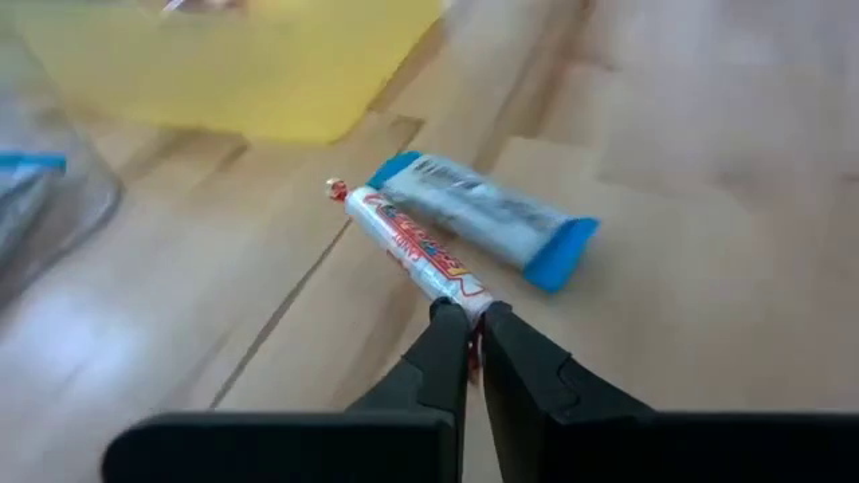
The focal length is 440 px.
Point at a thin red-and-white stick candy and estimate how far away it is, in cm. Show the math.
Location: (403, 243)
Opposite edges: (395, 257), (423, 229)
Apparent size = √((423 − 395)² + (257 − 229)²) = 40 px
Physical size ≈ 1.1 cm
Depth = focal length × physical size / apparent size = 440 × 1.1 / 40 = 12.1 cm
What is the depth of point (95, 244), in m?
0.186
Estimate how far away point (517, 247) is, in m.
0.148
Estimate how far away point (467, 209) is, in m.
0.159
